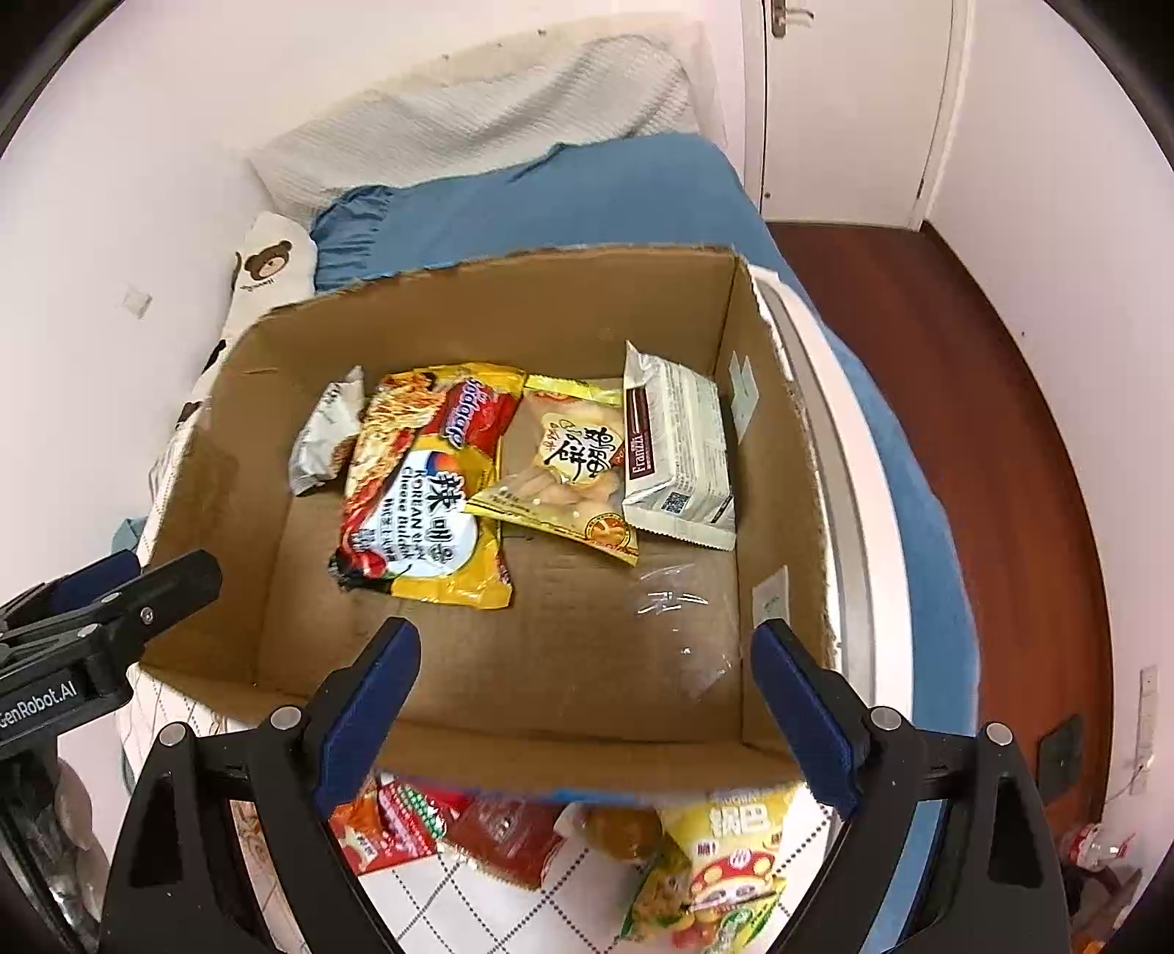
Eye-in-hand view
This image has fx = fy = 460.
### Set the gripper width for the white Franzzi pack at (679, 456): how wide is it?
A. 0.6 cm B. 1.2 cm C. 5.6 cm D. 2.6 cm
C. 5.6 cm

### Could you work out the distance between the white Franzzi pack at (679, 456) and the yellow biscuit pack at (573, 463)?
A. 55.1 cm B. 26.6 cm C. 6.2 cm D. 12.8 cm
C. 6.2 cm

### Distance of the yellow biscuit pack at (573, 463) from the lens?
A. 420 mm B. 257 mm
B. 257 mm

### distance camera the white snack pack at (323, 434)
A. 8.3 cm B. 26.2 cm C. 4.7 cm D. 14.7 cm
B. 26.2 cm

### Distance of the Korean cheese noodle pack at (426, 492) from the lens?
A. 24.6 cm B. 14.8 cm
A. 24.6 cm

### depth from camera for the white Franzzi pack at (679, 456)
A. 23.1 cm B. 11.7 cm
A. 23.1 cm

